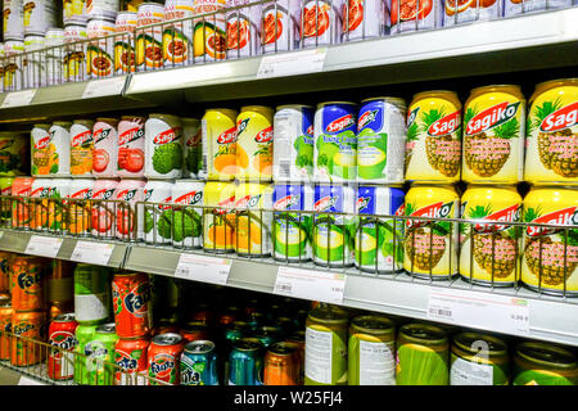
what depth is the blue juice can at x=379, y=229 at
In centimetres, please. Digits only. 68.4
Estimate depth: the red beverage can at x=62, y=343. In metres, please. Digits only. 0.972
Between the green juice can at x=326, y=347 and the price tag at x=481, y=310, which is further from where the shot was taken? green juice can
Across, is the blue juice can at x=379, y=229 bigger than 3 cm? yes
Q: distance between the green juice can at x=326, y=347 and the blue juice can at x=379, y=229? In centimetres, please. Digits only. 17.1
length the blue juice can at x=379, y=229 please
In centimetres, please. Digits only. 10.8
